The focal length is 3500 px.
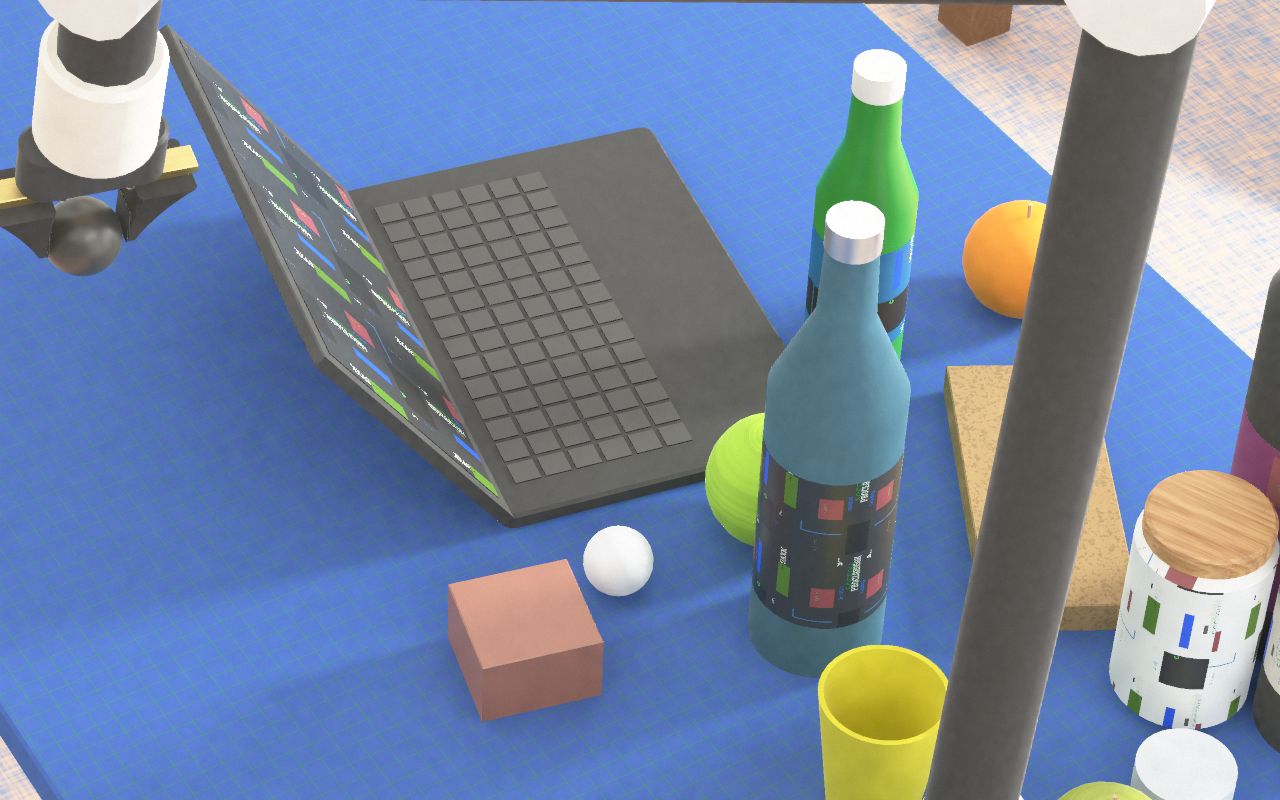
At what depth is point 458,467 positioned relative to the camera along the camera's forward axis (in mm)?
1977

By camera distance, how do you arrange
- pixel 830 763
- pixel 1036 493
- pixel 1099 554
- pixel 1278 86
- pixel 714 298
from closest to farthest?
pixel 1036 493
pixel 830 763
pixel 1099 554
pixel 714 298
pixel 1278 86

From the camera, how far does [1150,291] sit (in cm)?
219.7

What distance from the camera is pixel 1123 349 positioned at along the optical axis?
4.864ft

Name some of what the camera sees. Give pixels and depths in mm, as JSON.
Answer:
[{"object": "laptop", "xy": [508, 306], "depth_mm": 2146}, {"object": "bottle", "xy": [830, 464], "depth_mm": 1835}]

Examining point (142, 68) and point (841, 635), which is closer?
point (142, 68)

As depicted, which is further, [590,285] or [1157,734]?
[590,285]

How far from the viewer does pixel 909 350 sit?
84.59 inches

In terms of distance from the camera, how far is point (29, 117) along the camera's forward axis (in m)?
2.286

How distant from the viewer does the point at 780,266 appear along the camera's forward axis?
2202 millimetres

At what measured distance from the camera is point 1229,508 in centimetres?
186.5

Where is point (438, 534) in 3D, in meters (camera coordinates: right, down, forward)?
(-0.116, 0.078, 2.019)

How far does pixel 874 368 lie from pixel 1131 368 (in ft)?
1.233

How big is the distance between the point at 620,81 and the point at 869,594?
1.789ft

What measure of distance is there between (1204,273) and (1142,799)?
1.879 metres

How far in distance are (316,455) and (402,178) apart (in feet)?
0.856

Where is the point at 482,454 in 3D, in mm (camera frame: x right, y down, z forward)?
(-92, 32, 2051)

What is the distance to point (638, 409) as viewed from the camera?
2.083 meters
